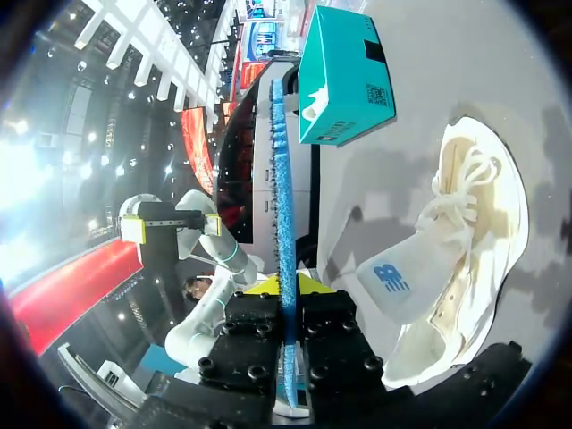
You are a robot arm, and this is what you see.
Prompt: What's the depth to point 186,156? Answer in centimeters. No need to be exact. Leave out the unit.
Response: 569

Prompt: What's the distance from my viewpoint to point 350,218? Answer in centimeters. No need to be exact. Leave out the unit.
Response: 55

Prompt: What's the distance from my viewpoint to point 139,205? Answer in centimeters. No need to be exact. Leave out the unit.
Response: 22

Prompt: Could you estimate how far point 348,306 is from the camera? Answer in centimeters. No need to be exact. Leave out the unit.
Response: 7

